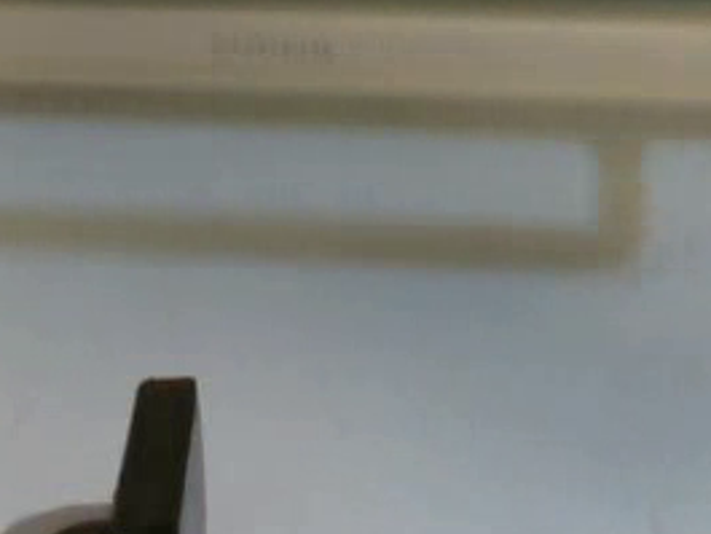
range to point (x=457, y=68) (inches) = 23.7
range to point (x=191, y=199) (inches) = 24.6
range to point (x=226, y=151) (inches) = 25.1
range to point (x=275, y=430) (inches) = 22.4
